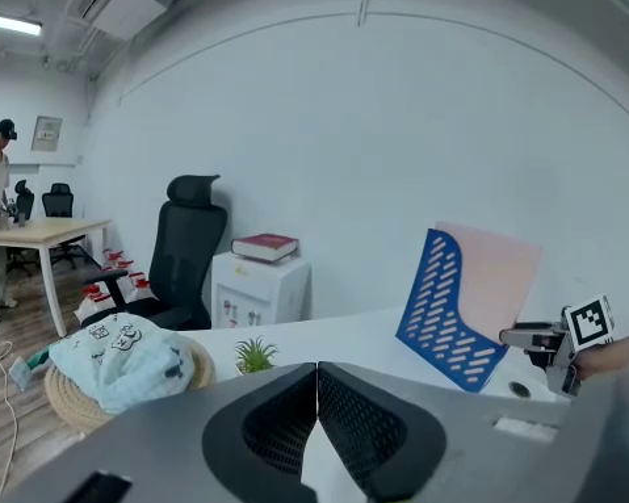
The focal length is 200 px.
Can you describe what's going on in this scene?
A gripper's dark jaws point across a white table in an office-like room, where another gripper with a black-and-white square marker is held beside a blue slotted file holder and a pale pink sheet. A small green plant and a woven basket with a light blue cloth are also nearby. Behind them are a black office chair, a white cabinet-like unit with a red book on top, and a person standing near a wooden table at the far left.
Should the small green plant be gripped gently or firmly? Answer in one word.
Gently
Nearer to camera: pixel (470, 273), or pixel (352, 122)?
Pixel (470, 273) is the nearer one.
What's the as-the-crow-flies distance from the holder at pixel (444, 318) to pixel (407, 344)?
About 5.6 in, straight-line.
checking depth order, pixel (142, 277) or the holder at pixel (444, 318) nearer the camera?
That would be the holder at pixel (444, 318).
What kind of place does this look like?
An office or workspace
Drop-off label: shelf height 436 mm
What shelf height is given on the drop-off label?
436 mm
